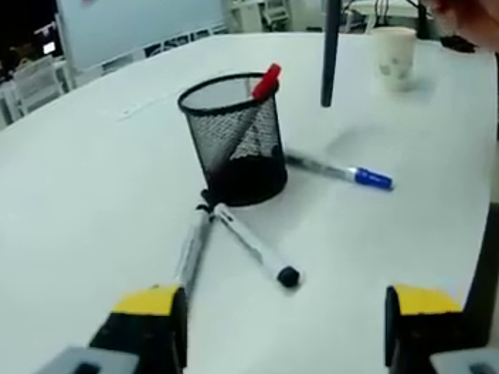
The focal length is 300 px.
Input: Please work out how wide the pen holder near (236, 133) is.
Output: 7.2 centimeters
